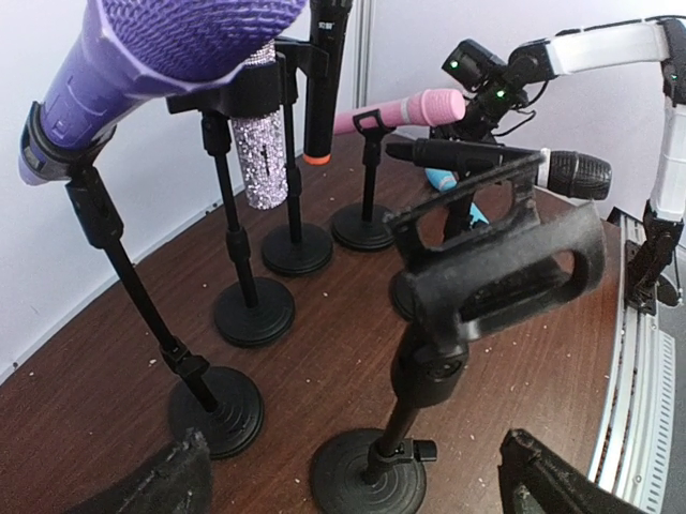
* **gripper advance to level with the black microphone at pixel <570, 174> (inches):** 9
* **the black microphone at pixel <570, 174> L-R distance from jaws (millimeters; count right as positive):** 192
